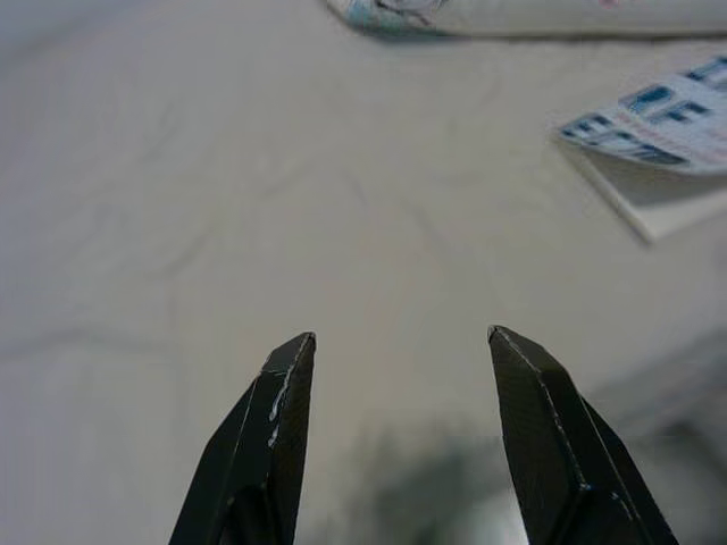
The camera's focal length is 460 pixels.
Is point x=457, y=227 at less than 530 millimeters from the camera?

Yes.

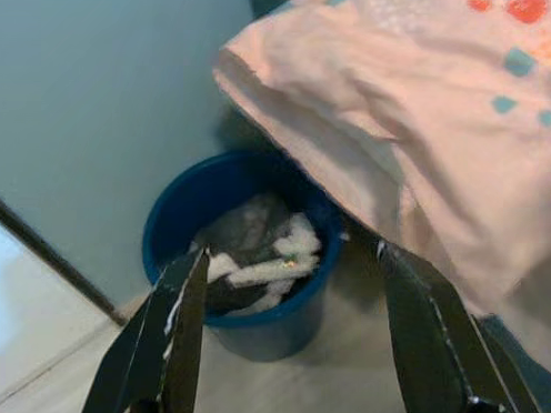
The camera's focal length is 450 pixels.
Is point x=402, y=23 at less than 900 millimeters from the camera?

Yes.

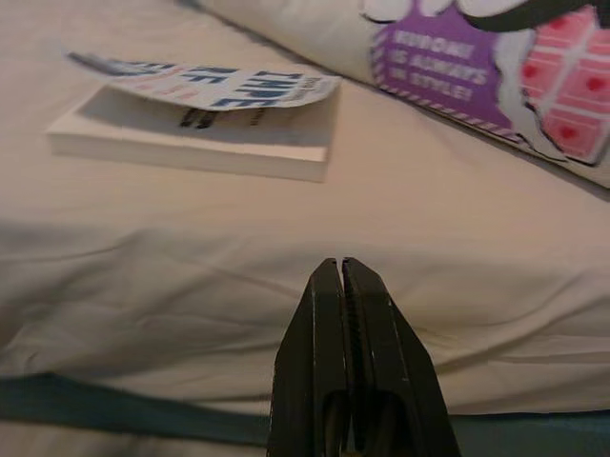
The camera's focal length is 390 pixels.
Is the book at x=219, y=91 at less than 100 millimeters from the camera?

No.

